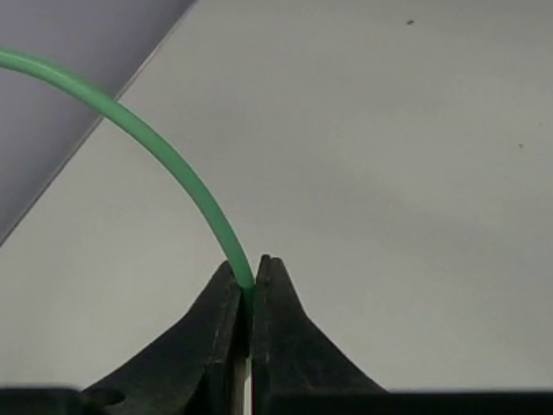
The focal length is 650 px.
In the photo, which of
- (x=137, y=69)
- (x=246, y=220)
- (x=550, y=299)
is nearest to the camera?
(x=550, y=299)

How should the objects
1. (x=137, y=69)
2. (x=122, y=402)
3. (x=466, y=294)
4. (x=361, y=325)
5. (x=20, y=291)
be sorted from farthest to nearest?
(x=137, y=69)
(x=20, y=291)
(x=361, y=325)
(x=466, y=294)
(x=122, y=402)

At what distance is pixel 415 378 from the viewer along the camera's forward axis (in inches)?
14.44

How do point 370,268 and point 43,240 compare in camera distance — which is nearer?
point 370,268

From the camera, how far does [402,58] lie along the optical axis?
1.657ft

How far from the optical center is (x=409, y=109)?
1.552 feet

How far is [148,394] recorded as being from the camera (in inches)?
2.97

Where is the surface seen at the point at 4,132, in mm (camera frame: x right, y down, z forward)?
(-303, -84, 718)

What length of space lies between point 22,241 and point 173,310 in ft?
0.845

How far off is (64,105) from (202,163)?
0.261 m

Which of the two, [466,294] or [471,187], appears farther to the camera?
[471,187]

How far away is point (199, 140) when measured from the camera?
0.595 metres

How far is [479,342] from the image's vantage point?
35.7 centimetres

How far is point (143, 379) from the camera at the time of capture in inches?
3.21

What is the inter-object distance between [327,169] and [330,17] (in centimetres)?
17.4

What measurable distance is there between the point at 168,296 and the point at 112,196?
0.520ft

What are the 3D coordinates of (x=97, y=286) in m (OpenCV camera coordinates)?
(-0.155, 0.068, 0.566)

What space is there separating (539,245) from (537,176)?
0.153ft

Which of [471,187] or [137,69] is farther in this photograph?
[137,69]

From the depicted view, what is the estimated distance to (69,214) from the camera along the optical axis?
65.0 cm

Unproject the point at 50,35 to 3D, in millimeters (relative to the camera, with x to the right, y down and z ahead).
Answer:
(-250, -190, 709)

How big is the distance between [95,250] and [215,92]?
0.608 feet

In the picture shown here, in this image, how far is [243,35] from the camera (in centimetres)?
64.6
